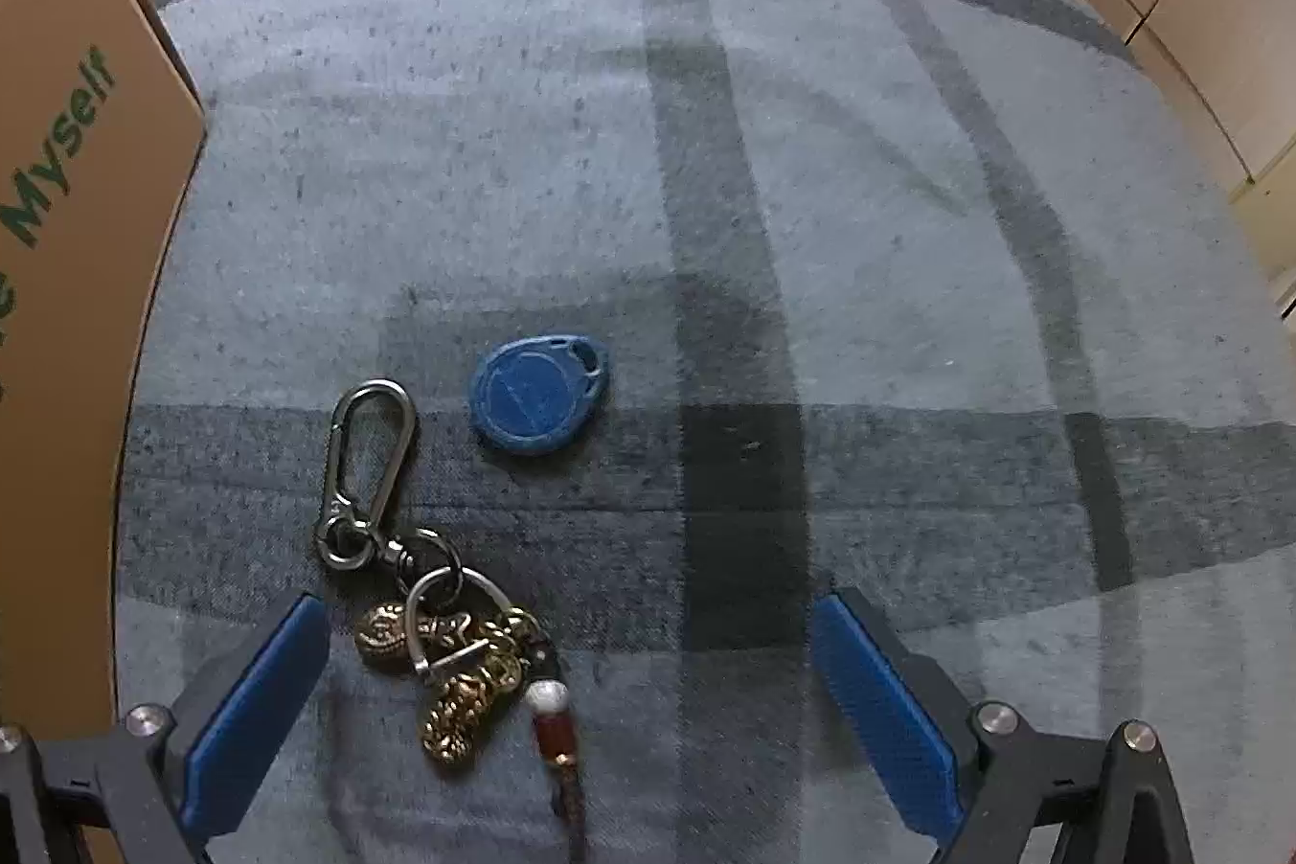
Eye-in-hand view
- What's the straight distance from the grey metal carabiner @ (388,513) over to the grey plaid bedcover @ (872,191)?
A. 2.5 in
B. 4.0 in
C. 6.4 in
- C.
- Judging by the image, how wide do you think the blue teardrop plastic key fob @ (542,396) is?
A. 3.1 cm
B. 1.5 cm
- A.
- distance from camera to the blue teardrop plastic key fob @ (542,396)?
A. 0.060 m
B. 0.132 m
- B.
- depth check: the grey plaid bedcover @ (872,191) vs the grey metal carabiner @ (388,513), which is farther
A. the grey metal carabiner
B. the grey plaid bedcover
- B.
